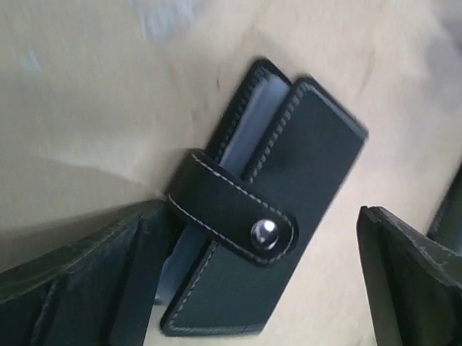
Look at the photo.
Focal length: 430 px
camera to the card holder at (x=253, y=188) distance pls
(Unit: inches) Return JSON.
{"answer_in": 6.3}
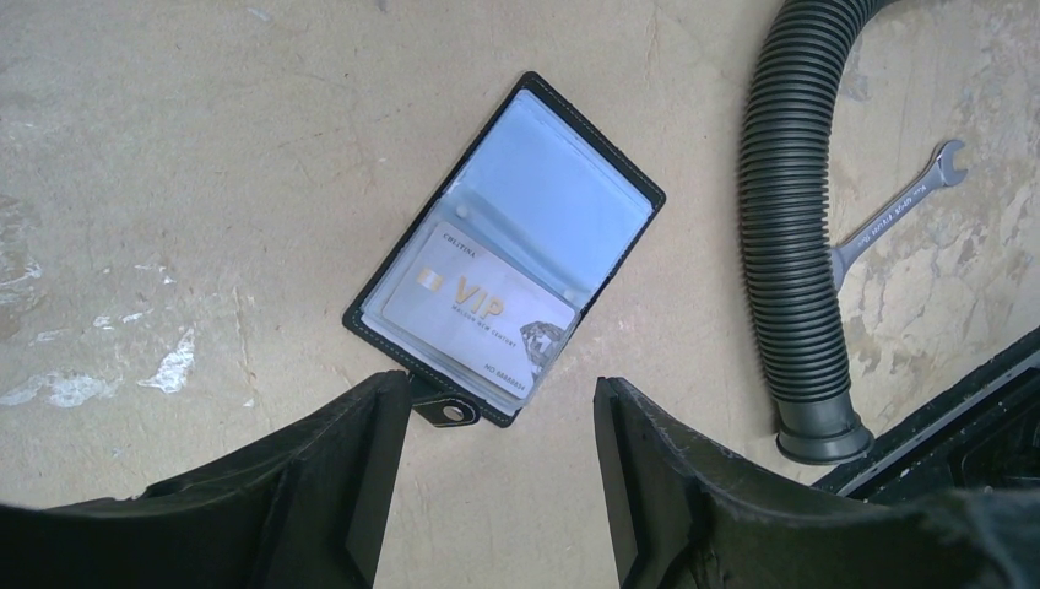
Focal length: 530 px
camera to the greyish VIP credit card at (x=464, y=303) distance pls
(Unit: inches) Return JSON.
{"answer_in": 10.3}
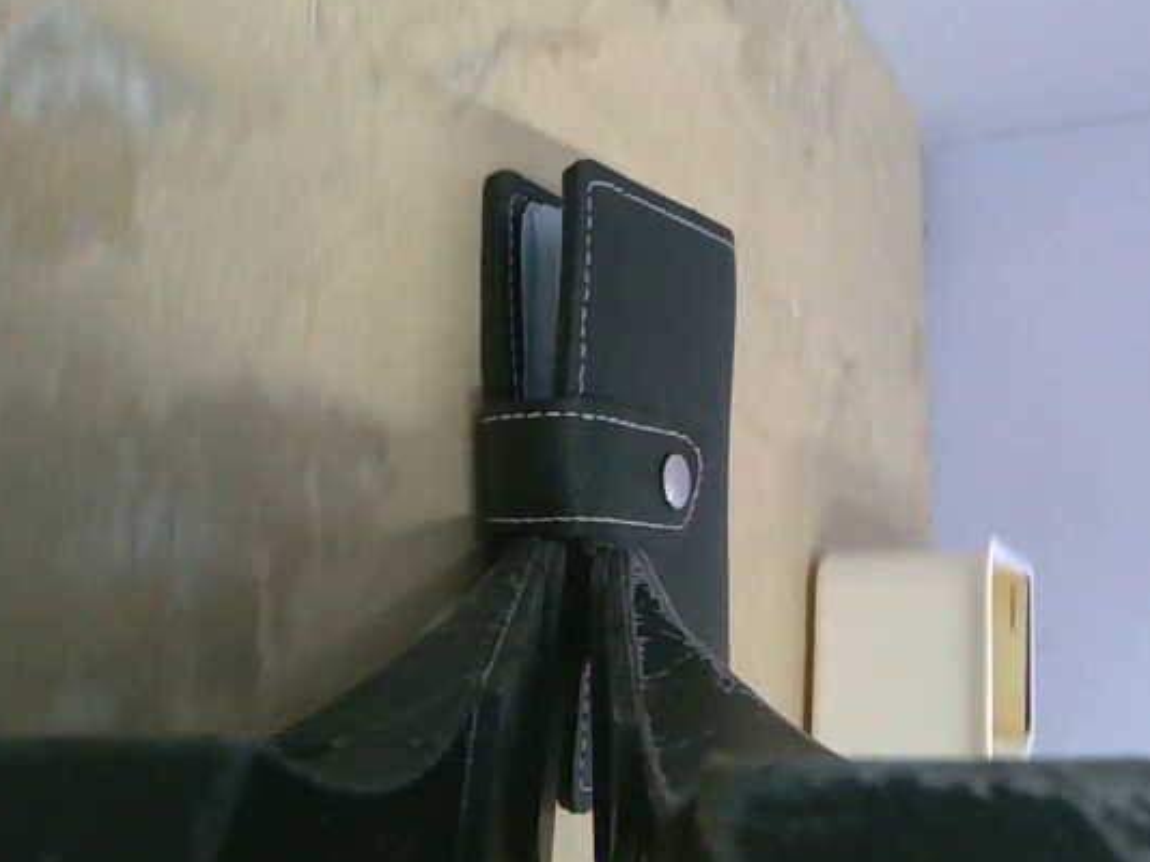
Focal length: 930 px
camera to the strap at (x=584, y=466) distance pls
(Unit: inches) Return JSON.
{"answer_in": 5.9}
